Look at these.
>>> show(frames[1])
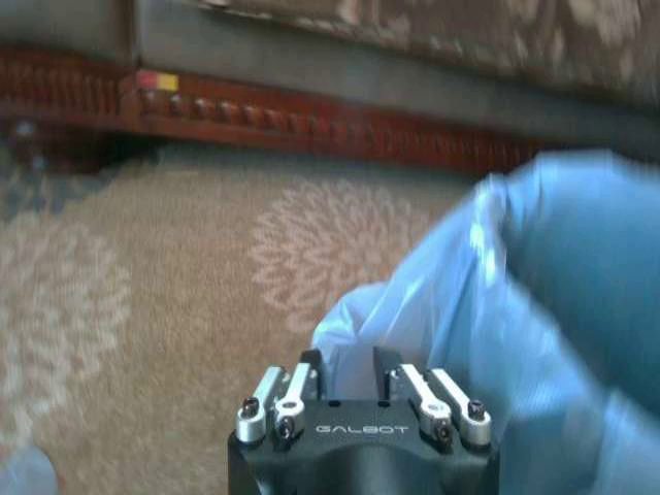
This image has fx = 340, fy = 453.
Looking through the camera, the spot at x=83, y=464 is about 30.3cm away.
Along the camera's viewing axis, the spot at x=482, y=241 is 17.9cm out.
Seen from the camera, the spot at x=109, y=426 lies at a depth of 33.0cm.
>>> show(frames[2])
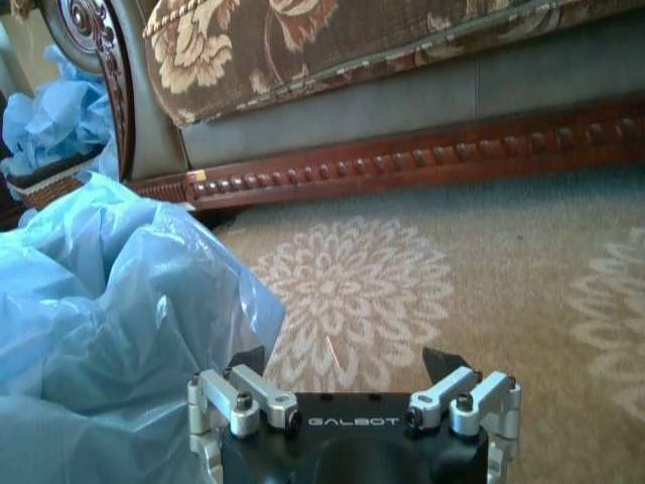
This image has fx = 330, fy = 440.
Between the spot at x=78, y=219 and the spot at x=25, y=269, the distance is 4.8cm.
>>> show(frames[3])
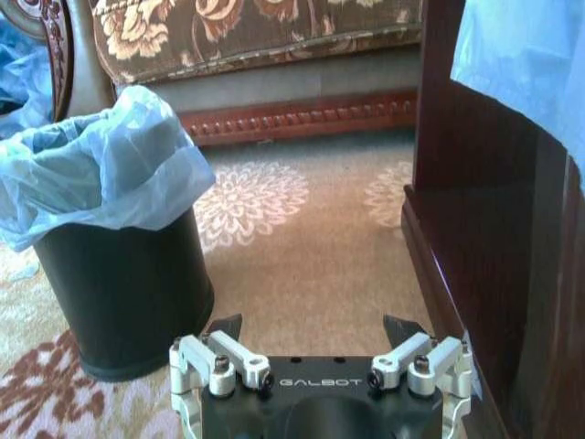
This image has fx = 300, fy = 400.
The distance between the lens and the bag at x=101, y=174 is 33.8cm.
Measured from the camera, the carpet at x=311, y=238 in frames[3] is 66.5cm away.
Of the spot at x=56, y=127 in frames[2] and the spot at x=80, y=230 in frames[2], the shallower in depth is the spot at x=80, y=230 in frames[2].
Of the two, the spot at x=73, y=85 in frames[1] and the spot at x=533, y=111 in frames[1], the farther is the spot at x=533, y=111 in frames[1].
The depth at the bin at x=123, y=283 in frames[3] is 39.8cm.
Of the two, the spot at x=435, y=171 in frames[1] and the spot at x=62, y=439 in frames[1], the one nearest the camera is the spot at x=62, y=439 in frames[1].
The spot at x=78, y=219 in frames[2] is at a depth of 29.4cm.
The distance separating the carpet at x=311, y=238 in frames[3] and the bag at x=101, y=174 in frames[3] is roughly 42.1cm.
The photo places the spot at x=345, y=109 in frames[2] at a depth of 65.0cm.
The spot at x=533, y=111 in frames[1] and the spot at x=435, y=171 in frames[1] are 26.2cm apart.
